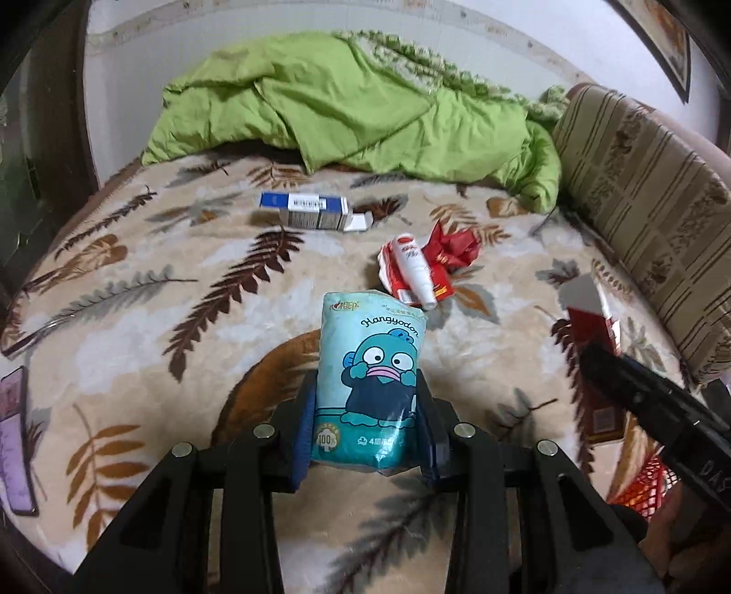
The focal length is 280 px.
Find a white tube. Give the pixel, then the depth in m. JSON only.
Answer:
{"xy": [416, 270], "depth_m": 0.291}

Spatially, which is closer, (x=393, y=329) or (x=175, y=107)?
(x=393, y=329)

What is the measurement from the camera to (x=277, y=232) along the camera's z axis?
1.105ft

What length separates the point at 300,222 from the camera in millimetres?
339

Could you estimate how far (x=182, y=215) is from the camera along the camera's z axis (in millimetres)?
343

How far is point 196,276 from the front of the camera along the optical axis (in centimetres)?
26.4

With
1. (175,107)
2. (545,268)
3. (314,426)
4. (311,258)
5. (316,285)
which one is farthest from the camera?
(175,107)

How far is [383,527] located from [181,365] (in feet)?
0.63

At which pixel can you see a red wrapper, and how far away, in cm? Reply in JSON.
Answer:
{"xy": [450, 251], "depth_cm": 32.2}

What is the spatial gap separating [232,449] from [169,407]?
5.86 inches

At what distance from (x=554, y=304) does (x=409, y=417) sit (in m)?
0.34

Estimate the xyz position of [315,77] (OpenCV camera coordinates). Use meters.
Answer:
(-0.098, -0.450, 0.417)

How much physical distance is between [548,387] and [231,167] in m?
0.62

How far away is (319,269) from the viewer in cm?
30.3

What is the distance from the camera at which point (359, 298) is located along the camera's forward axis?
12.1cm

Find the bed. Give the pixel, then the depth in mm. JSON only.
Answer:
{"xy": [137, 329], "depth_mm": 202}

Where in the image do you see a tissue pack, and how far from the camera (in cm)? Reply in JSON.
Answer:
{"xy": [373, 379], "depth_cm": 9.8}

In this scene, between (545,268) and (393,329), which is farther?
(545,268)

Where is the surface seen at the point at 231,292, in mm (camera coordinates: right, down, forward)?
(-132, -12, 258)

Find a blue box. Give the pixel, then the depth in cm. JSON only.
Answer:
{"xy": [304, 211], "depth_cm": 32.4}

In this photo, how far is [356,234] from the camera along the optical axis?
1.192ft

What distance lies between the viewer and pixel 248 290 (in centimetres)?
26.5
